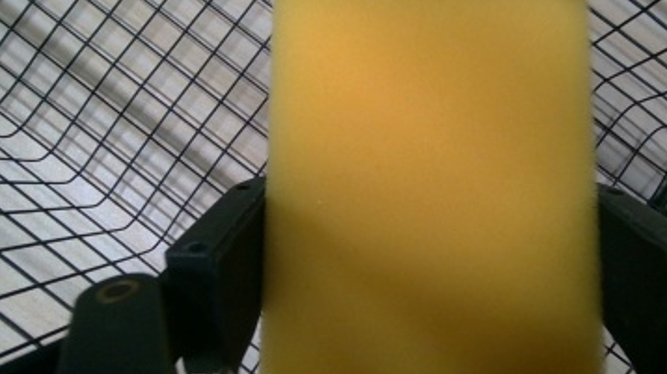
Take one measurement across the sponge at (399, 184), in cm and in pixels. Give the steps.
Actual size ≈ 6.4 cm
Endpoints: (267, 184), (593, 184)
Apparent size = 593 - 267 = 326 px
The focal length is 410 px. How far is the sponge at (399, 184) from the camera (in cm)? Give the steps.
Depth = focal length * actual size / apparent size = 410 * 6.4 / 326 = 8.0 cm
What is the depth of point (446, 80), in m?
0.079
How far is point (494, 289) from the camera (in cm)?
7.7
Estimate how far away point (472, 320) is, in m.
0.077
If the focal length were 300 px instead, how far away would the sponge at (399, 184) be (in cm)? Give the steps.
Depth = focal length * actual size / apparent size = 300 * 6.4 / 326 = 5.9 cm
